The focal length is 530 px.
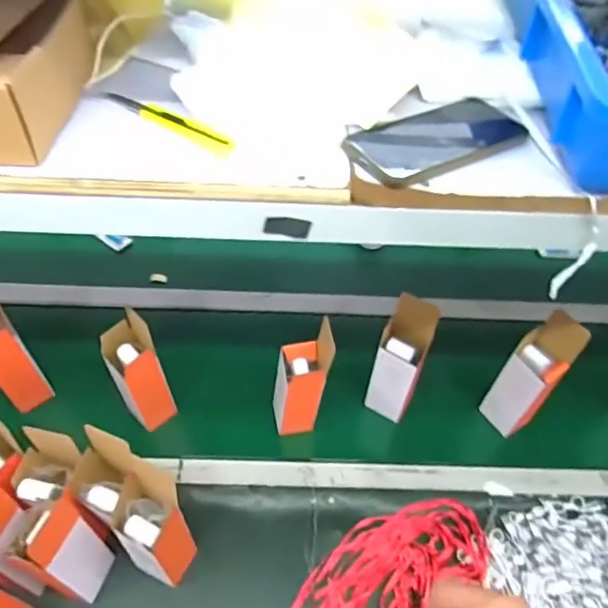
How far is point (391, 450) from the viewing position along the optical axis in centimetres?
96.1

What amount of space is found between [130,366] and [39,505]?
0.203 meters

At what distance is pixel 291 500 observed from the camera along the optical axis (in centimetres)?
80.4

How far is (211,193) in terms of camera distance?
16.36 inches

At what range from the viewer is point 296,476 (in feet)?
2.725

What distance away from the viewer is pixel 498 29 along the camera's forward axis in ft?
1.759

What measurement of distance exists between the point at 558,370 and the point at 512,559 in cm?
27.3

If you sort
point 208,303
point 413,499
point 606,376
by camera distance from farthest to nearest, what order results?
point 208,303, point 606,376, point 413,499

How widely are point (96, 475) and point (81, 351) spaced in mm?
390

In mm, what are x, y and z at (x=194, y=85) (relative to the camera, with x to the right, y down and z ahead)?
(-99, -198, 475)

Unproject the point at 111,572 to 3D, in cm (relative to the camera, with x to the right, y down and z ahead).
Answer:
(-26.5, 37.0, 72.3)

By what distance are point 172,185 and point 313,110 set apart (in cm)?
15.8

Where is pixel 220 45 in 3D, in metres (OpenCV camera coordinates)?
(-0.077, -0.239, 0.486)

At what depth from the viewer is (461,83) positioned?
0.506 meters

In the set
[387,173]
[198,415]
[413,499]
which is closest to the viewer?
[387,173]

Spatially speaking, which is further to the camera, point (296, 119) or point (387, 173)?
point (296, 119)

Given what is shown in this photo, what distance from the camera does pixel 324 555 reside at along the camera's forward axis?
76.2 centimetres

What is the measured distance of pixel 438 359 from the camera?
0.974 meters

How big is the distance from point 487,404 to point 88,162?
0.718m

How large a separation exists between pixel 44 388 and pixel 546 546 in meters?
0.820

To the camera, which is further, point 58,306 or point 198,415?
point 198,415

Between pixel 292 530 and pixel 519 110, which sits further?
pixel 292 530

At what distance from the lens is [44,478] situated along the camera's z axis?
63.4 centimetres
